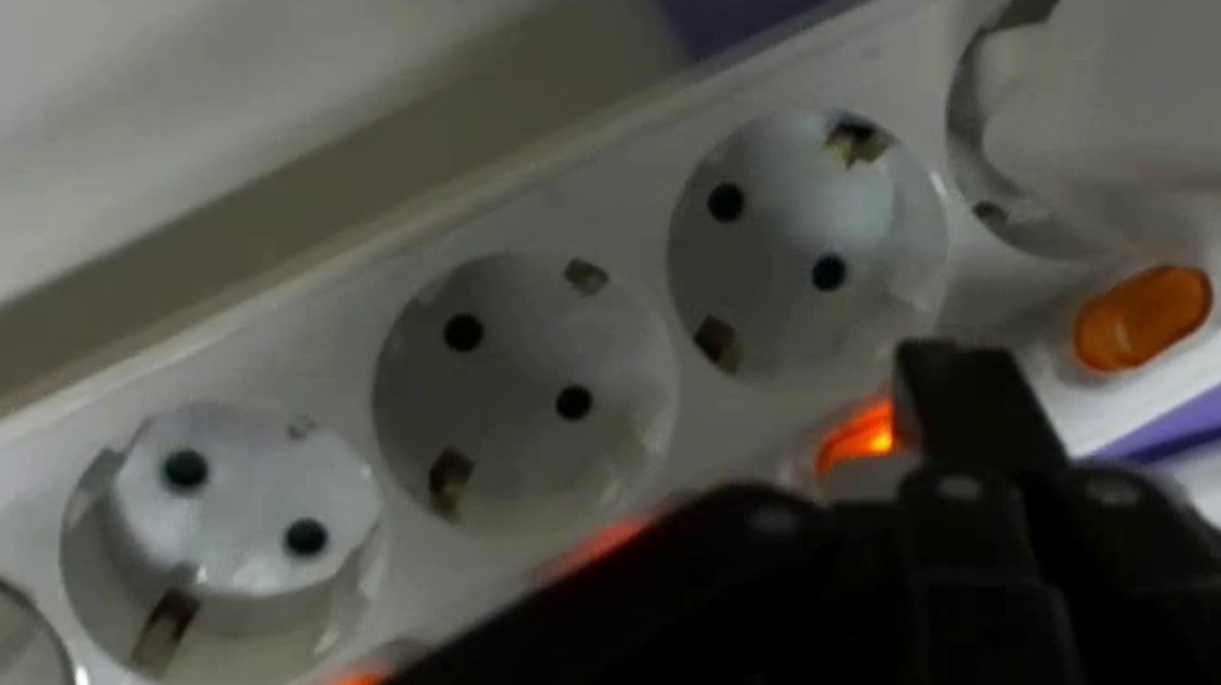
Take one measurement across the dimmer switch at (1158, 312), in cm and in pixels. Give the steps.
Physical size ≈ 2.3 cm
Endpoints: (1068, 356), (1213, 286)
Size in the image = sqrt((1213 - 1068)^2 + (356 - 286)^2) = 161 px
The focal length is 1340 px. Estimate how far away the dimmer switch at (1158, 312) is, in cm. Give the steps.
Depth = focal length * physical size / size in the image = 1340 * 2.3 / 161 = 19.1 cm
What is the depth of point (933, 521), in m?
0.122
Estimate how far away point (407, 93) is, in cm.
20.4
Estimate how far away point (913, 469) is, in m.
0.133
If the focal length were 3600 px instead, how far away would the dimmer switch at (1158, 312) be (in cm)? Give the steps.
Depth = focal length * physical size / size in the image = 3600 * 2.3 / 161 = 51.4 cm
